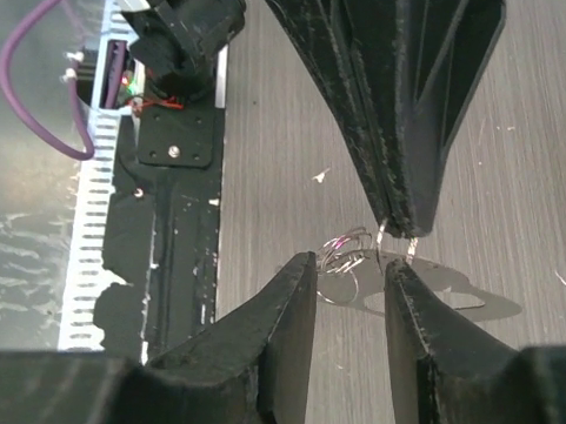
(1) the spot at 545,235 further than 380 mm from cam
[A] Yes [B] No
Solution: A
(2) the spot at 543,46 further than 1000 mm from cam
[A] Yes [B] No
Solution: B
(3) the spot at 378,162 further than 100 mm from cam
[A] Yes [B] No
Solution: A
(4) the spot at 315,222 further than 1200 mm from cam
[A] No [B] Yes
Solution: A
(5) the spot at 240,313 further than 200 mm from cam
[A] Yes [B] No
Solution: B
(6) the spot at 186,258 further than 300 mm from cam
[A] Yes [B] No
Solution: A
